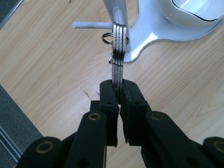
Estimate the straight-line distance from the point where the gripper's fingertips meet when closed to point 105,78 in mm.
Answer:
222

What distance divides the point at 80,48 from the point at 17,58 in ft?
0.552

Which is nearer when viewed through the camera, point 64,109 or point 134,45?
point 134,45

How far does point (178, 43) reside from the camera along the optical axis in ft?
1.032

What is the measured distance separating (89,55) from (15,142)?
1.076m

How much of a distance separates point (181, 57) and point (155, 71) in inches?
2.26

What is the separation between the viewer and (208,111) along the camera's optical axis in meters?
0.305

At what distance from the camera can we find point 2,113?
1.060 m

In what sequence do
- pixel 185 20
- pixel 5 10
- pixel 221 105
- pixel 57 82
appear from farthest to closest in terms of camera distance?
pixel 5 10 → pixel 57 82 → pixel 221 105 → pixel 185 20

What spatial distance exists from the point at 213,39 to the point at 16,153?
1292 millimetres

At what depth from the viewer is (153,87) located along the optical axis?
0.319 meters

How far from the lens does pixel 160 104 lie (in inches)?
12.47

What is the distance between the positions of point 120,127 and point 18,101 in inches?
10.22

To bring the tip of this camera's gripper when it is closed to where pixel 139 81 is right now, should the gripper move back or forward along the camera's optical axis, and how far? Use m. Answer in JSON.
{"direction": "forward", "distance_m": 0.210}

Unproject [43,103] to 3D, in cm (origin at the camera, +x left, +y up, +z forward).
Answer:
(16.4, -4.6, 35.3)

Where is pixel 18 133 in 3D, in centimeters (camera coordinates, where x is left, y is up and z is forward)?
(67.2, -35.5, 104.1)

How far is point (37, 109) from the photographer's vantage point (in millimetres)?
355

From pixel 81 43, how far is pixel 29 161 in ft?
1.053

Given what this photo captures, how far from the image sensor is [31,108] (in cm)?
35.8

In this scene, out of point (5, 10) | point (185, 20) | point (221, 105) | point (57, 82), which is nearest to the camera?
point (185, 20)

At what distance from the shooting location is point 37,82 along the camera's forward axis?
0.356 m

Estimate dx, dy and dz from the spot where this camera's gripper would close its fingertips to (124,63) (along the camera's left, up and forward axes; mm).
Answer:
(-24, 51, 211)

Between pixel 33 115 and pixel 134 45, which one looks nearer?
pixel 134 45

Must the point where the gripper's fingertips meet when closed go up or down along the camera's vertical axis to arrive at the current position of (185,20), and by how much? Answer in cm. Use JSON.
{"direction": "up", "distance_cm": 10.9}

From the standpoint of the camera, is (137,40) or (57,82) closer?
(137,40)

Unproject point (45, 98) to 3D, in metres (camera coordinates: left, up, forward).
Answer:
(0.160, -0.034, 0.353)

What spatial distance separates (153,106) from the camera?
0.319 meters
